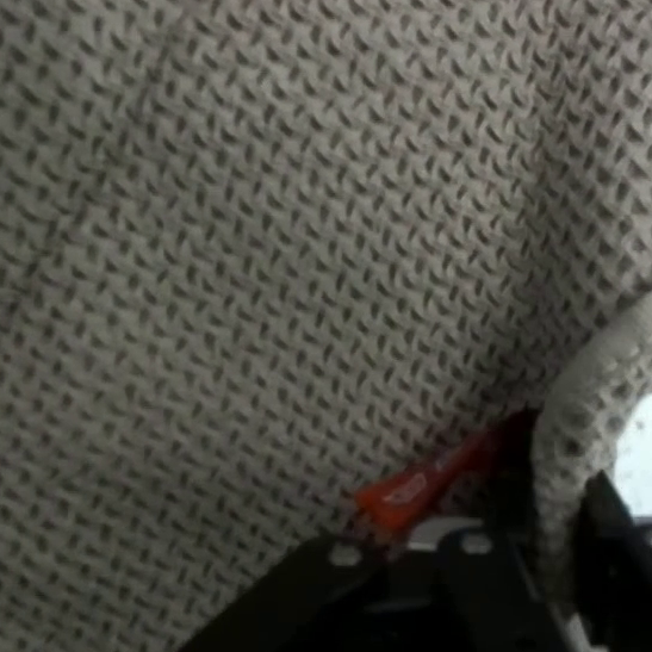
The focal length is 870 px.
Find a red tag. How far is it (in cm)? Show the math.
Location: (397, 501)
Opposite edges: (370, 517), (494, 456)
Size in the image = √((494 − 370)² + (517 − 456)²) = 138 px
True size ≈ 2.7 cm
Distance from the camera = focal length × true size / size in the image = 870 × 2.7 / 138 = 17.0 cm
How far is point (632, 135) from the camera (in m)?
0.153
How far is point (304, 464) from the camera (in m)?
0.168
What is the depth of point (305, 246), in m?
0.159
